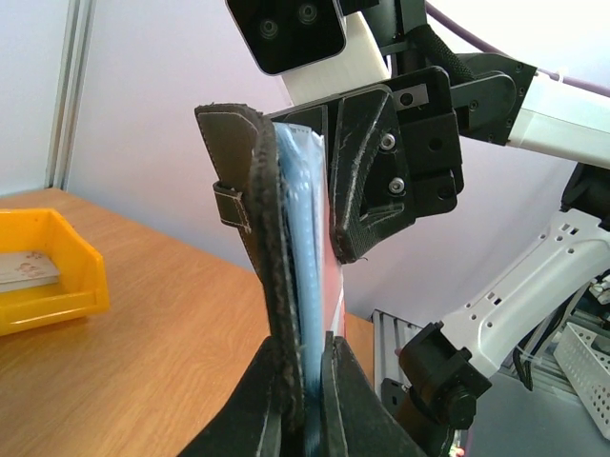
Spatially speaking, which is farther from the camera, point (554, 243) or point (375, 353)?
point (375, 353)

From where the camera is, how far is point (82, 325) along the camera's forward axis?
0.453 meters

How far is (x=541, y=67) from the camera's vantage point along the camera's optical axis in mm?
576

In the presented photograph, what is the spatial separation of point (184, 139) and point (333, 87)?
0.599 m

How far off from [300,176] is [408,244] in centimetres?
65.8

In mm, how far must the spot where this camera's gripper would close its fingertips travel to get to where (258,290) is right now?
587

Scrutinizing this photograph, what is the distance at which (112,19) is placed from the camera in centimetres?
68.7

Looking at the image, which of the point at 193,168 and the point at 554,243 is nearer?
the point at 554,243

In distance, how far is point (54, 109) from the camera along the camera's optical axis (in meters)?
0.730

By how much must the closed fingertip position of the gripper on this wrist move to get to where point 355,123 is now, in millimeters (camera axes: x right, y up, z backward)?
(21, 75, -56)

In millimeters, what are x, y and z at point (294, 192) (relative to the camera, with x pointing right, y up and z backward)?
(-2, 6, -72)

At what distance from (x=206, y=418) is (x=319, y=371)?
0.378 meters

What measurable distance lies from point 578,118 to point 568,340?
701 millimetres

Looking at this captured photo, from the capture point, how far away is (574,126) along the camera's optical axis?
0.292m

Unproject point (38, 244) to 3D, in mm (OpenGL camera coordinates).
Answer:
(-371, -26, -520)

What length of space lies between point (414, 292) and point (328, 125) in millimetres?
626

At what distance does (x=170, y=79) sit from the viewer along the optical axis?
695 mm

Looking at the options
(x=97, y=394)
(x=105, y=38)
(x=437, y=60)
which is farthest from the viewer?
(x=105, y=38)

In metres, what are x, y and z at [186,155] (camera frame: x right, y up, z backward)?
(-0.225, 0.137, -0.725)

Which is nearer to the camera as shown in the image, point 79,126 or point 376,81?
point 376,81

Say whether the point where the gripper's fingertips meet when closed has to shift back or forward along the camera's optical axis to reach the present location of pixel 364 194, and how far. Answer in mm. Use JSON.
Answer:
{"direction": "forward", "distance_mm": 73}

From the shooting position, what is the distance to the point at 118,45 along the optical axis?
27.45 inches

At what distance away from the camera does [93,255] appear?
1.507ft

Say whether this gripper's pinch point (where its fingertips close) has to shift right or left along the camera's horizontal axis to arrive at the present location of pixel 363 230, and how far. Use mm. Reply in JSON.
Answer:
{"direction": "right", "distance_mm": 22}

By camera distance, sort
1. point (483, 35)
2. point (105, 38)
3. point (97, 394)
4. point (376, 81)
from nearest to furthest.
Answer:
point (376, 81), point (97, 394), point (483, 35), point (105, 38)

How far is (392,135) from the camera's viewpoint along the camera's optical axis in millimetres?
159

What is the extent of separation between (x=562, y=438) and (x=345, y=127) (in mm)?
678
